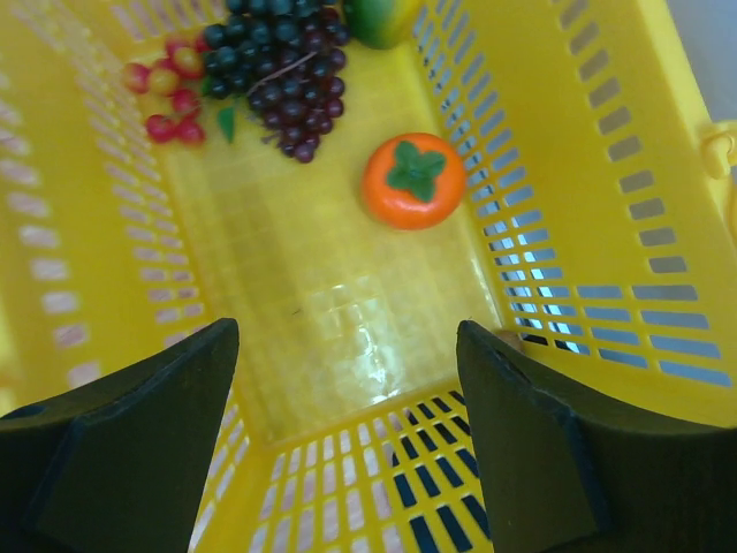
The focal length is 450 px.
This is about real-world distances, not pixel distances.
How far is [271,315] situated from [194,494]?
0.287 m

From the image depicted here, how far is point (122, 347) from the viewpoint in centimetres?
24.2

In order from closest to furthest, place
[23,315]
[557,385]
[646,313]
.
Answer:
[557,385] < [23,315] < [646,313]

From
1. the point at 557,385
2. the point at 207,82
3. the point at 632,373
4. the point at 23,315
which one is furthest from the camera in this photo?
the point at 207,82

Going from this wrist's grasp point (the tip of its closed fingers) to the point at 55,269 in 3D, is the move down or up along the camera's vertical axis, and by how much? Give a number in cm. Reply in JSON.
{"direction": "up", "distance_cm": 2.2}

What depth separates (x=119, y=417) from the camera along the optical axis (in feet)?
0.257

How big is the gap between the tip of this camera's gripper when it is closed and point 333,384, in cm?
26.4

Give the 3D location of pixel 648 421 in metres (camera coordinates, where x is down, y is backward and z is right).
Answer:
(0.023, -0.069, 0.044)

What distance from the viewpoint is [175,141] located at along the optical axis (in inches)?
15.54

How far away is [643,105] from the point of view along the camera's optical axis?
0.710 feet

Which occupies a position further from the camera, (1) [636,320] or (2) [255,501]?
(2) [255,501]

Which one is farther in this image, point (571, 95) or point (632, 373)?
point (632, 373)

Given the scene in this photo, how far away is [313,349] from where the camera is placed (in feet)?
1.313

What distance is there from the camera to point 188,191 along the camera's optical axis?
15.62 inches

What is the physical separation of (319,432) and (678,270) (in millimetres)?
296

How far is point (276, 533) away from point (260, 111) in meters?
0.317

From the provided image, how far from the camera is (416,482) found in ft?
0.898

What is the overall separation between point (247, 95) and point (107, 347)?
0.243 meters

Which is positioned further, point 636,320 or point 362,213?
point 362,213

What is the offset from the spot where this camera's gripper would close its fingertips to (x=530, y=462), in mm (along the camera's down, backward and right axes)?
(17, 63, 38)

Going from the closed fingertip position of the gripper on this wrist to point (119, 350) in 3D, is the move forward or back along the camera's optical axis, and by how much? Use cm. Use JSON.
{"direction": "forward", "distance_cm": 8.9}

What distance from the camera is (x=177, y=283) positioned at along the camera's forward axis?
0.344 metres

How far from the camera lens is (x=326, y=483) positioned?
1.015ft

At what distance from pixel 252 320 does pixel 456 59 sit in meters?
0.278

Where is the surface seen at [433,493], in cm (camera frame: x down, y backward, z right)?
(13.0, -26.3, 4.0)

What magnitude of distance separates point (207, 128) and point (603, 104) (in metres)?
0.317

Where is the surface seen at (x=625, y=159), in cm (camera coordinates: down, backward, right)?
(-6.1, -23.7, 13.9)
